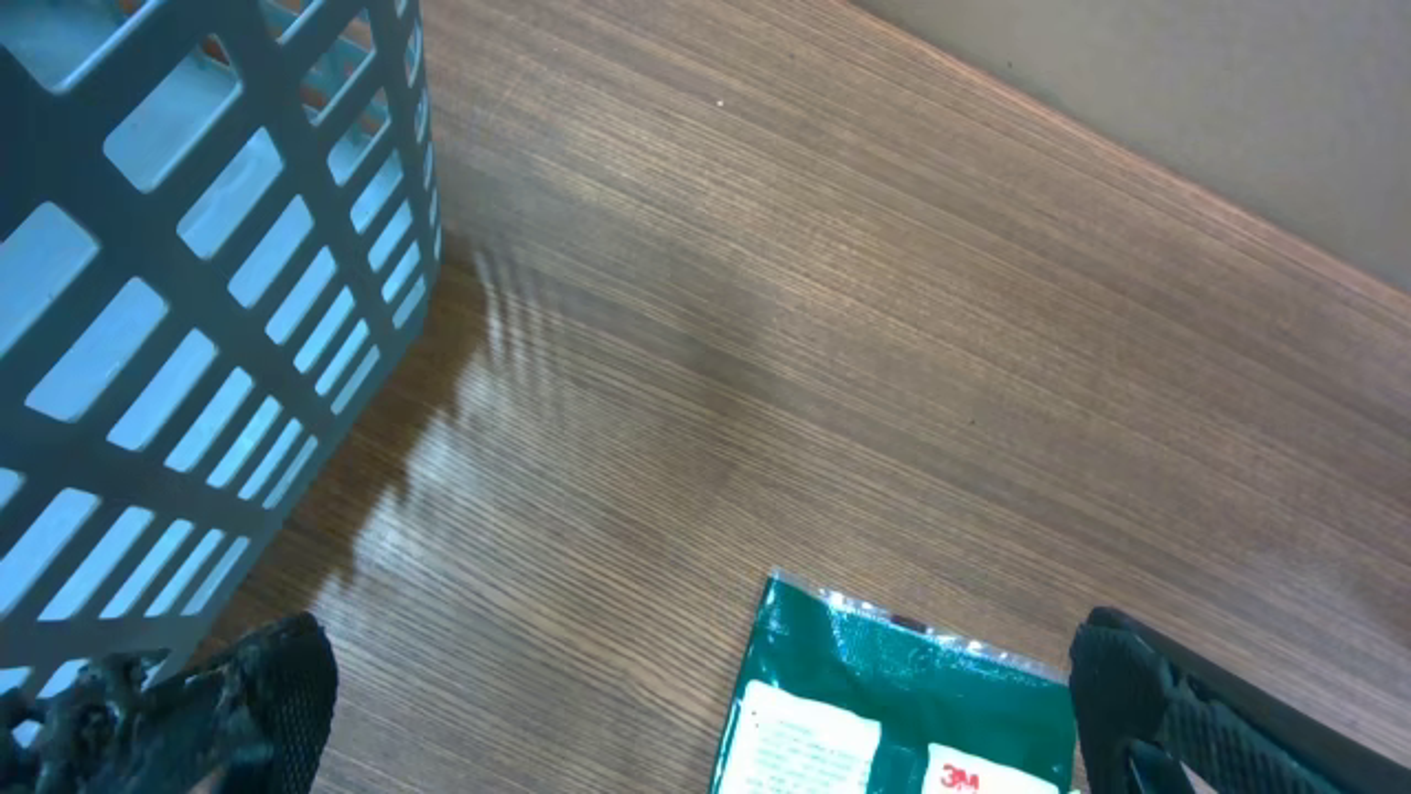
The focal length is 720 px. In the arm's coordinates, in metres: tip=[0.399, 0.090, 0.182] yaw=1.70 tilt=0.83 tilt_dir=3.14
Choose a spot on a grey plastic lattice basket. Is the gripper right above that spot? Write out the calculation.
Grey plastic lattice basket: pixel (223, 230)
Going straight down, the gripper lands at: (628, 666)
Offset right in the picture: about -0.095 m
Offset up in the picture: about 0.080 m
Picture right, in the arm's axes = (cos(yaw), sin(yaw)) = (cos(1.70), sin(1.70)) = (-0.129, 0.992)
Picture up, in the arm's axes = (-sin(yaw), cos(yaw)) = (-0.992, -0.129)
Move = offset right * picture right + offset up * picture up = -0.095 * (-0.129, 0.992) + 0.080 * (-0.992, -0.129) = (-0.067, -0.105) m
Goal = tip + move = (0.399, 0.090) + (-0.067, -0.105) = (0.332, -0.015) m
Distance to move = sqrt((-0.067)^2 + (-0.105)^2) = 0.125 m
Lined up (within 0.02 m)? 0.125 >= 0.02, so no
